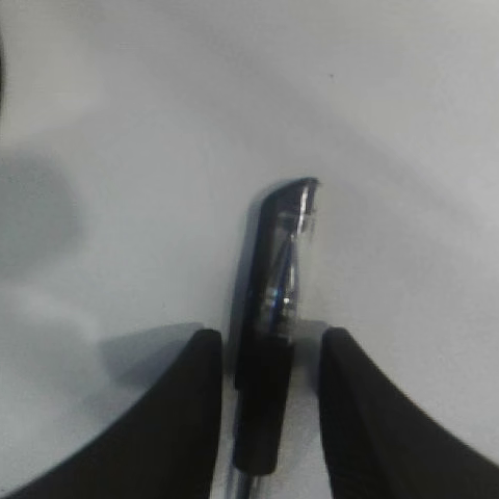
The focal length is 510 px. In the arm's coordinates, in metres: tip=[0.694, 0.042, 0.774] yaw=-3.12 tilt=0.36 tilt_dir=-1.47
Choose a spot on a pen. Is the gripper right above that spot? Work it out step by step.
Pen: at (277, 313)
Going straight down, the gripper lands at: (271, 367)
Gap right in the picture ≈ 0.001 m
Gap up in the picture ≈ 0.013 m
Picture right, in the arm's axes = (cos(yaw), sin(yaw)) = (cos(-3.12), sin(-3.12)) = (-1.000, -0.022)
Picture up, in the arm's axes = (-sin(yaw), cos(yaw)) = (0.022, -1.000)
Move = gap right * picture right + gap up * picture up = 0.001 * (-1.000, -0.022) + 0.013 * (0.022, -1.000) = (-0.001, -0.013) m
Goal = tip + move = (0.694, 0.042) + (-0.001, -0.013) = (0.693, 0.029) m
Distance to move = sqrt((-0.001)^2 + (-0.013)^2) = 0.013 m
Lined up (within 0.02 m)? 0.013 < 0.02, so yes
